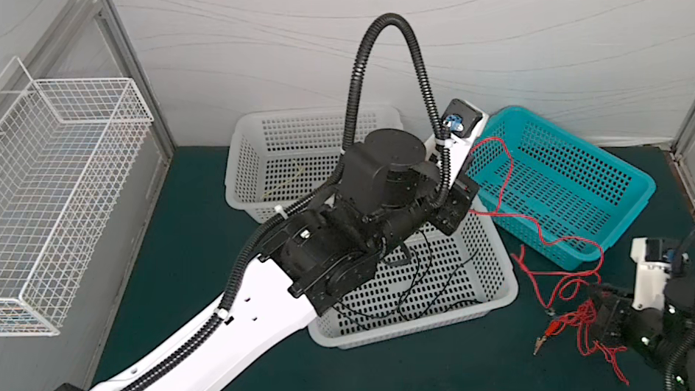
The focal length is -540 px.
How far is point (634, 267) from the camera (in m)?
0.681
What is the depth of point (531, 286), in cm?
83.2
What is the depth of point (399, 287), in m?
1.007
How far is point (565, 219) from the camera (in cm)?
112.2
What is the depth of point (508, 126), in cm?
118.6
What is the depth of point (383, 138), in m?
0.489
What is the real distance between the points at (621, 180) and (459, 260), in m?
0.370
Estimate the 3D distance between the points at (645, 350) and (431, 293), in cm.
43.3
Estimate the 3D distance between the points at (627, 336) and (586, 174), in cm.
52.7
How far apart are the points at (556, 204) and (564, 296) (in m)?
0.368
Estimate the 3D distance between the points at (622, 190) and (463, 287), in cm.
39.2
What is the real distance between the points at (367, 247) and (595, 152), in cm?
76.6
